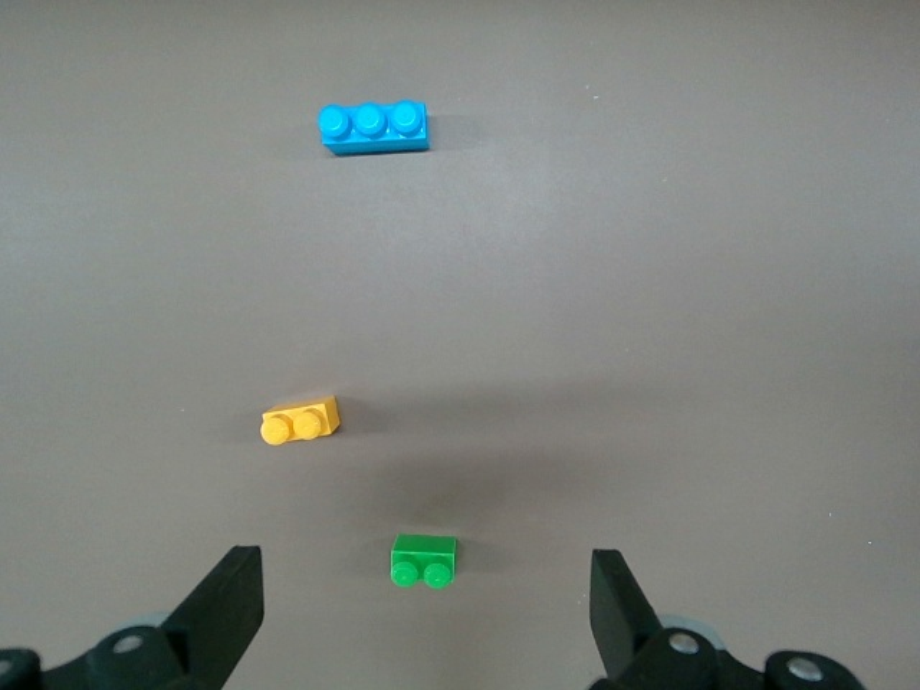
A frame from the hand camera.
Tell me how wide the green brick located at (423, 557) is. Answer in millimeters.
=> 62 millimeters
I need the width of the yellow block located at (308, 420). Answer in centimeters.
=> 3.4 centimeters
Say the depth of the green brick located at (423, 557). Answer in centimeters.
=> 54.5 centimeters
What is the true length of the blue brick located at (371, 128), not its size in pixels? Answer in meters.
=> 0.092 meters
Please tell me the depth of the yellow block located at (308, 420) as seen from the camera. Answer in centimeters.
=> 52.2 centimeters
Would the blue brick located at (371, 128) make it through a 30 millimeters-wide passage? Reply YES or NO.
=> NO
